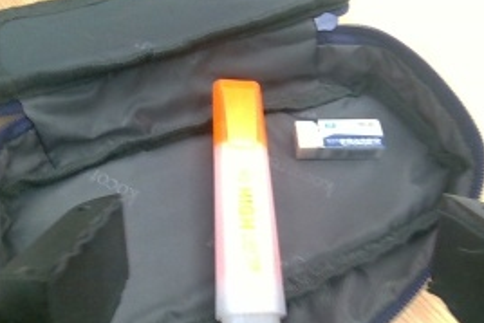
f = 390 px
the eraser at pixel [329, 139] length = 4 centimeters
the eraser at pixel [329, 139] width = 2 centimeters
